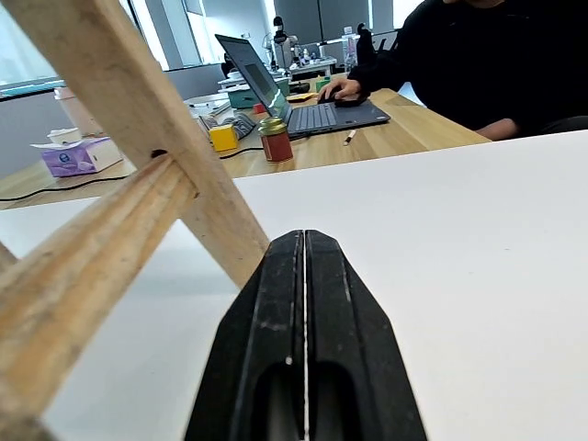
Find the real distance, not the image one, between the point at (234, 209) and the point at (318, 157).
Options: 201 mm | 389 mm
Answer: 389 mm
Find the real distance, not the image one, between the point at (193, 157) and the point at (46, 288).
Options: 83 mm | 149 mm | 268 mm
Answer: 83 mm
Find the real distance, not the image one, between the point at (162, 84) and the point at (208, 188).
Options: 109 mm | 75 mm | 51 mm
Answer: 51 mm
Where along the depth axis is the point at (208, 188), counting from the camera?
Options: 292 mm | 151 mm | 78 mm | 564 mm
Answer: 151 mm
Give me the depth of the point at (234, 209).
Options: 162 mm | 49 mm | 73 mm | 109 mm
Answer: 162 mm
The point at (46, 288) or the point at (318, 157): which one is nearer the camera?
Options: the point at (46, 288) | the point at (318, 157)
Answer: the point at (46, 288)
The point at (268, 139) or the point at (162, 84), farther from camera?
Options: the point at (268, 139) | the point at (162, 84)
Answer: the point at (268, 139)
